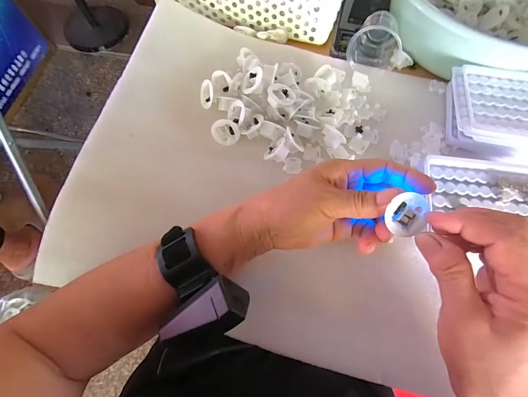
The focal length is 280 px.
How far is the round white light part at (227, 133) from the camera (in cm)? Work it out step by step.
Edge pixels: (211, 132), (240, 132)
Physical span ≈ 3.5 cm
Apparent span = 240 - 211 = 29 px
Distance from the camera = focal length · physical span / apparent span = 280 · 3.5 / 29 = 33.8 cm
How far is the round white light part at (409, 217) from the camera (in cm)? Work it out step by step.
Edge pixels: (384, 212), (428, 212)
Physical span ≈ 3.3 cm
Apparent span = 428 - 384 = 44 px
Distance from the camera = focal length · physical span / apparent span = 280 · 3.3 / 44 = 21.0 cm
